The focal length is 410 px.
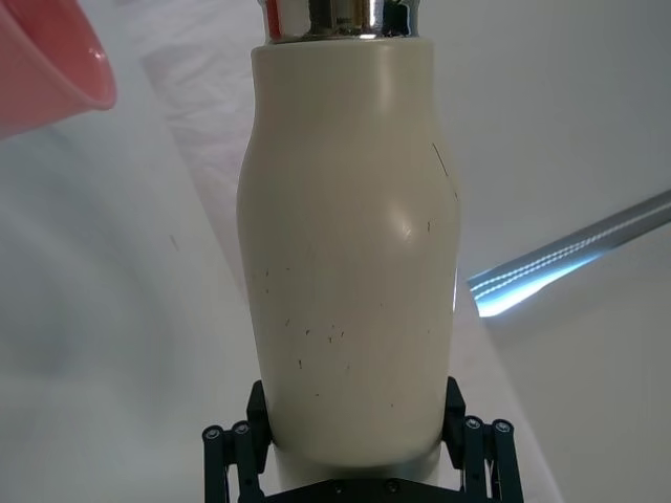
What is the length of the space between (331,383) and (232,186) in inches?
21.35

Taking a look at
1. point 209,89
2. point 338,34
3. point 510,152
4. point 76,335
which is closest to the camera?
point 338,34

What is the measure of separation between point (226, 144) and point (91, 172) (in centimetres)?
33.7

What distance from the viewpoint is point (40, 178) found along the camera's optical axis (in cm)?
23.6

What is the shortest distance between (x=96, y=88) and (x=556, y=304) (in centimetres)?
92.2

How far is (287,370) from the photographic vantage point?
0.12 m

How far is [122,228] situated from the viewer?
0.31 meters

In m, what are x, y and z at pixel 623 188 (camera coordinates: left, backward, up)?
(-0.585, -0.840, 0.144)

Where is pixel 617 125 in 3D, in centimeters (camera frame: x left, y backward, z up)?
(-54.8, -80.4, 26.2)

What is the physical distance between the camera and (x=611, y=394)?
88.1cm

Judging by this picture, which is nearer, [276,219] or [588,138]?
[276,219]

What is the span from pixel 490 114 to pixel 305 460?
768 mm

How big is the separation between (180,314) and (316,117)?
0.29m

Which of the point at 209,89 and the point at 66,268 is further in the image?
the point at 209,89

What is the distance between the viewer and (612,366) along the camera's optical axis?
0.89 m

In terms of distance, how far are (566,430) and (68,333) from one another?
38.46 inches

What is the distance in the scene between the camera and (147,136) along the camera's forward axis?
1.571ft

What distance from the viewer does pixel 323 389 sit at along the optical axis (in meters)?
0.12

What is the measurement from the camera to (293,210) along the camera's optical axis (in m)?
0.10

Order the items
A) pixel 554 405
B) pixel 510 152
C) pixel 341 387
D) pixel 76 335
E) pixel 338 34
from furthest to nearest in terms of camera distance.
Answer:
pixel 554 405 → pixel 510 152 → pixel 76 335 → pixel 341 387 → pixel 338 34

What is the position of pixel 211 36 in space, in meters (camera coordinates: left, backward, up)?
(0.194, -0.625, 0.339)

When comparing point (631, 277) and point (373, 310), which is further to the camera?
point (631, 277)

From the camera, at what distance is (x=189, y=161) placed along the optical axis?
61.9 centimetres
